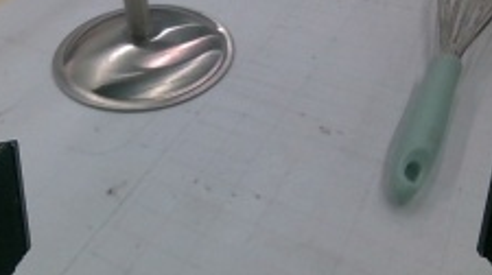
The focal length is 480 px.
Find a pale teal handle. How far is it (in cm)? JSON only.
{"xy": [416, 140], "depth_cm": 28.1}
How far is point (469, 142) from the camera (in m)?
0.307
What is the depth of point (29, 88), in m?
0.368
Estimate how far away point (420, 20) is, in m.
0.413
